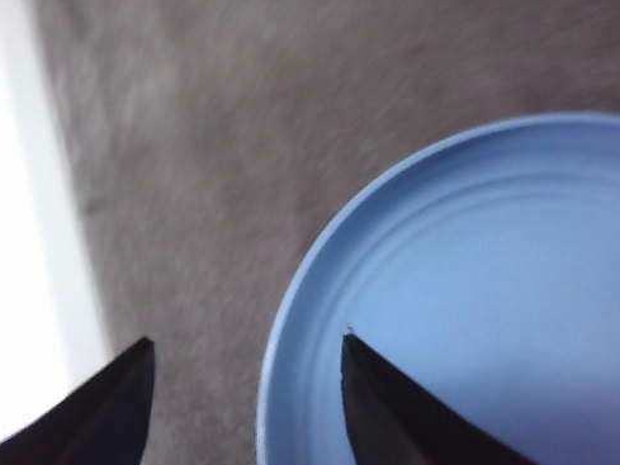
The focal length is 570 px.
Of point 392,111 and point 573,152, point 573,152 is higher.
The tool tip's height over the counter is 7.8 cm.
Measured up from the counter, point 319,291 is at 1.7 cm.
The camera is 20.4 cm above the counter.
